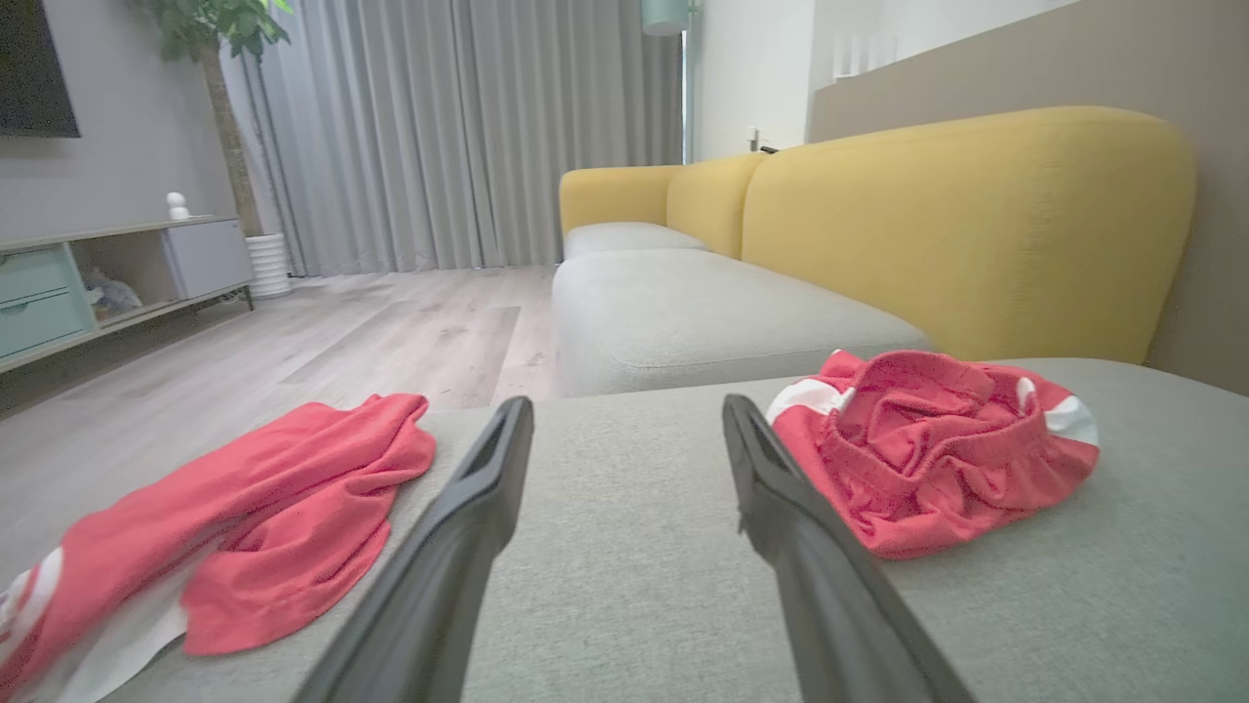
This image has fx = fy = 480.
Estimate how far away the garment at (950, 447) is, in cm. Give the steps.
True size ≈ 11.2 cm
Edge pixels: (883, 354), (1005, 523)
Apparent size = √((1005 − 883)² + (523 − 354)²) = 208 px
Distance from the camera = focal length × true size / apparent size = 480 × 11.2 / 208 = 25.8 cm
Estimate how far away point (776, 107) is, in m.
2.013
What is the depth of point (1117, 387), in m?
0.456
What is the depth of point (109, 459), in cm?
110.9
